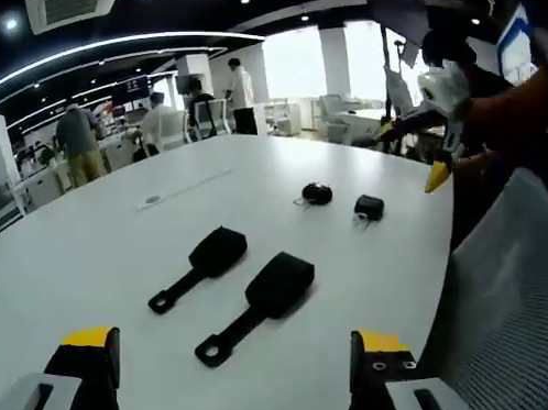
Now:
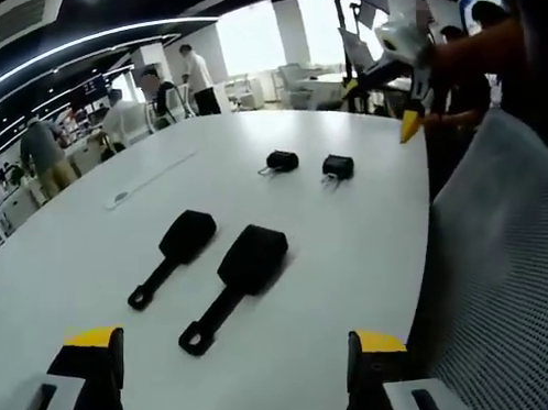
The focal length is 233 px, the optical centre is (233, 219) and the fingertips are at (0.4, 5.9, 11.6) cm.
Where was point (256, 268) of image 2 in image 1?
[282, 294]
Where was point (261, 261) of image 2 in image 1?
[287, 287]
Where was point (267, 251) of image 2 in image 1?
[295, 279]
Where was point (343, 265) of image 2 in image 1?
[362, 302]
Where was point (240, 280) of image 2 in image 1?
[264, 303]
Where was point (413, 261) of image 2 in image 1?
[425, 304]
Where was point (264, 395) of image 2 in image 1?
out of view
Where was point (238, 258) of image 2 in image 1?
[266, 282]
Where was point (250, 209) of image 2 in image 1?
[282, 235]
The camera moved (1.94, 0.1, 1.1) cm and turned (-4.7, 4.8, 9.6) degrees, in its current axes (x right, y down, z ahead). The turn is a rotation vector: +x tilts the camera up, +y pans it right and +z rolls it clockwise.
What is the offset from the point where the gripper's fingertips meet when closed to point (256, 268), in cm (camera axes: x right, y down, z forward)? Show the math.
Same point in image 1: (282, 294)
Lens distortion: too large to triangulate
Estimated depth ≈ 22.1 cm
Right of the camera = (x - centre x) * depth / focal length = (256 - 233) * 22.1 / 233 = 2.2 cm
Down from the camera = (y - centre y) * depth / focal length = (268 - 219) * 22.1 / 233 = 4.6 cm
Offset = (right, down, depth) - fingertips = (2.2, 4.6, 22.1) - (0.4, 5.9, 11.6) = (1.8, -1.3, 10.5) cm
Is that point where the fingertips would close? no
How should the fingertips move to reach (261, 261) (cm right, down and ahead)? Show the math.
Same point in image 1: (287, 287)
Lens distortion: too large to triangulate
Estimated depth ≈ 22.4 cm
Right of the camera = (x - centre x) * depth / focal length = (261 - 233) * 22.4 / 233 = 2.7 cm
Down from the camera = (y - centre y) * depth / focal length = (261 - 219) * 22.4 / 233 = 4.0 cm
Offset = (right, down, depth) - fingertips = (2.7, 4.0, 22.4) - (0.4, 5.9, 11.6) = (2.3, -1.9, 10.8) cm
Is that point where the fingertips would close? no
